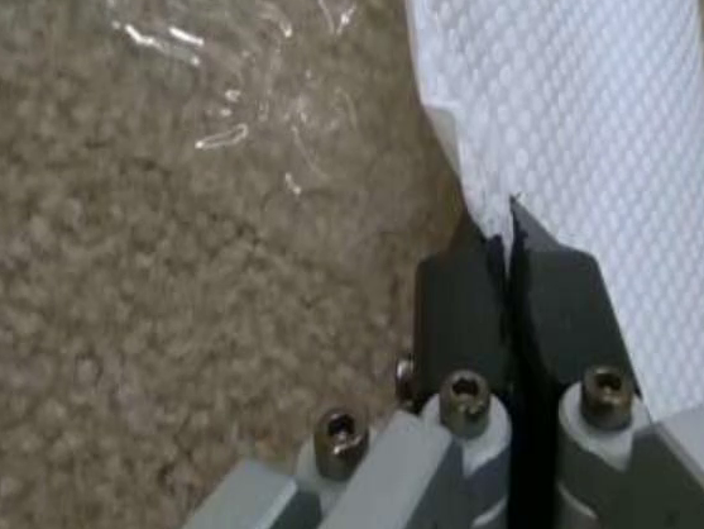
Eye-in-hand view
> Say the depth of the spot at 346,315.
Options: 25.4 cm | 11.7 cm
11.7 cm
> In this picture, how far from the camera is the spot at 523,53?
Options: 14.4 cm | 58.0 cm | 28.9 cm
14.4 cm
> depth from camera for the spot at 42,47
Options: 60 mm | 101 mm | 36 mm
101 mm
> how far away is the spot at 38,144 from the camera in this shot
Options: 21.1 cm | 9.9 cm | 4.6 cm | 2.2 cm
9.9 cm
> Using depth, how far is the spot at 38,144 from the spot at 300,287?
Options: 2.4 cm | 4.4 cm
4.4 cm
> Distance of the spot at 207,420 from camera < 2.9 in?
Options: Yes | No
No
